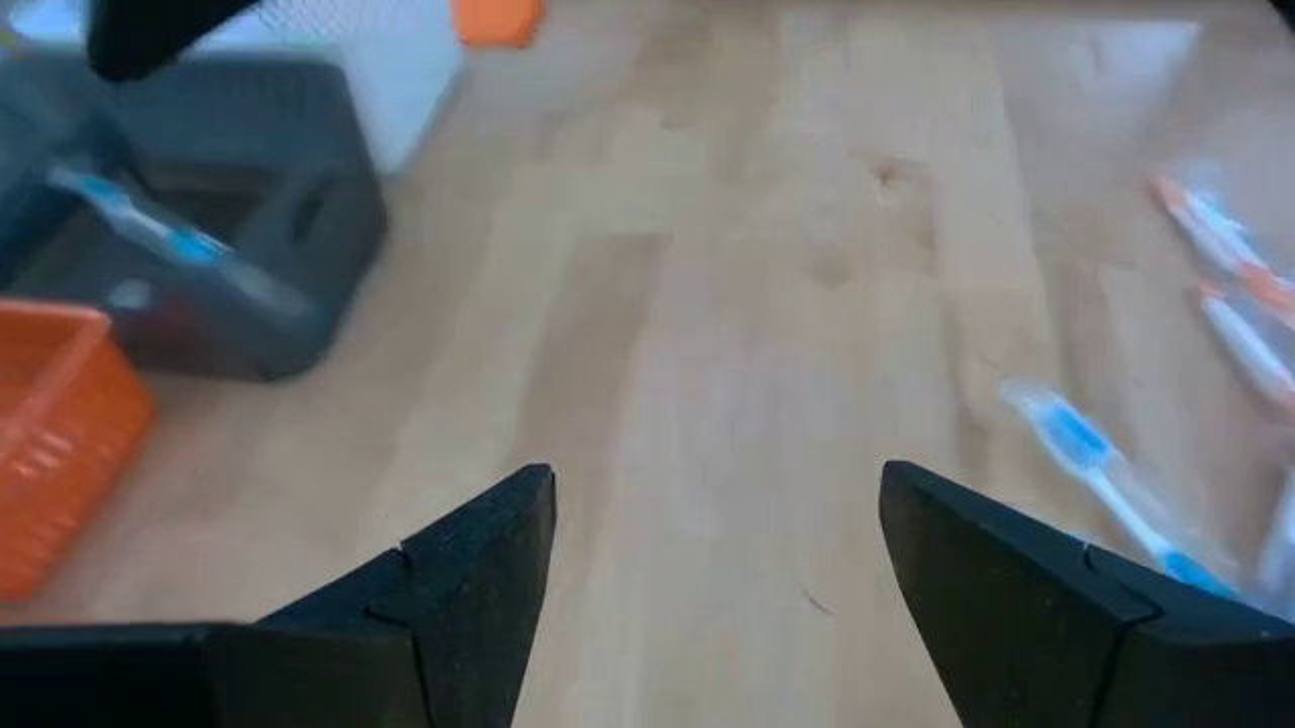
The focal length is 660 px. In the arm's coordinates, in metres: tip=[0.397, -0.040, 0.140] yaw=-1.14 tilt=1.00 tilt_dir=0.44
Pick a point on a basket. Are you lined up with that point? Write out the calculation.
Basket: pixel (73, 395)
Where the gripper would land if lowered straight down: (690, 679)
Offset right in the picture: about -0.232 m
Offset up in the picture: about 0.091 m
Picture right, in the arm's axes = (cos(yaw), sin(yaw)) = (cos(-1.14), sin(-1.14)) = (0.418, -0.909)
Picture up, in the arm's axes = (-sin(yaw), cos(yaw)) = (0.909, 0.418)
Move = offset right * picture right + offset up * picture up = -0.232 * (0.418, -0.909) + 0.091 * (0.909, 0.418) = (-0.014, 0.249) m
New position = tip + move = (0.397, -0.040) + (-0.014, 0.249) = (0.383, 0.209) m
Length of the move = sqrt((-0.014)^2 + 0.249^2) = 0.249 m
Lined up (within 0.02 m)? 0.249 >= 0.02, so no
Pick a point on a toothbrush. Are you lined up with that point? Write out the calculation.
Toothbrush: pixel (1081, 447)
Where the gripper would land if lowered straight down: (690, 679)
Offset right in the picture: about 0.158 m
Offset up in the picture: about 0.080 m
Picture right, in the arm's axes = (cos(yaw), sin(yaw)) = (cos(-1.14), sin(-1.14)) = (0.418, -0.909)
Picture up, in the arm's axes = (-sin(yaw), cos(yaw)) = (0.909, 0.418)
Move = offset right * picture right + offset up * picture up = 0.158 * (0.418, -0.909) + 0.080 * (0.909, 0.418) = (0.139, -0.110) m
New position = tip + move = (0.397, -0.040) + (0.139, -0.110) = (0.536, -0.150) m
Length of the move = sqrt(0.139^2 + (-0.110)^2) = 0.177 m
Lined up (within 0.02 m)? 0.177 >= 0.02, so no
